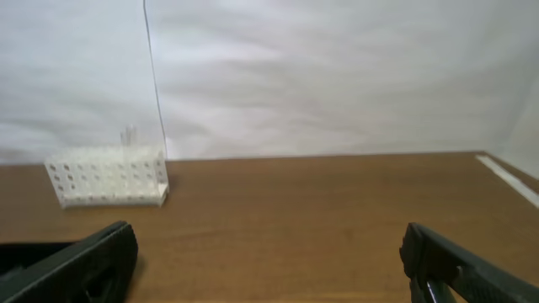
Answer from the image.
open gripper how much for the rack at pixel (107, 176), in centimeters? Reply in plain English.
Looks like 10.2 centimetres.

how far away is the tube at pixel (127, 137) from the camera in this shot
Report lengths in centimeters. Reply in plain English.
Close to 46.1 centimetres.

